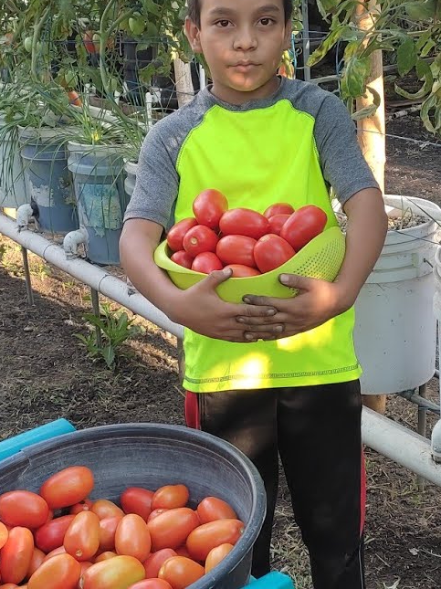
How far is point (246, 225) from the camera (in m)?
1.381
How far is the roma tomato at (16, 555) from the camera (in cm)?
120.2
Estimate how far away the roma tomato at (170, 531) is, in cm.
122.7
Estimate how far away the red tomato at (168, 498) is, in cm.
129.9
